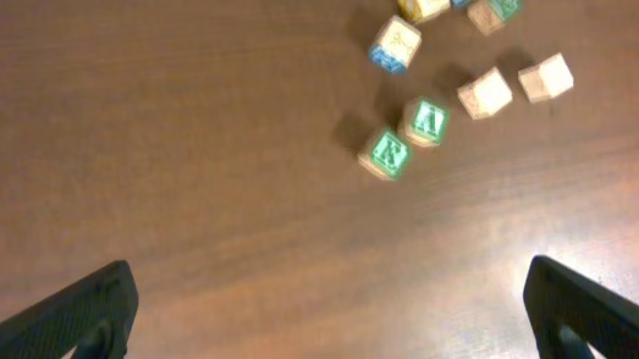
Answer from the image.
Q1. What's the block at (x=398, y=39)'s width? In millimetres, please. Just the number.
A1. 36

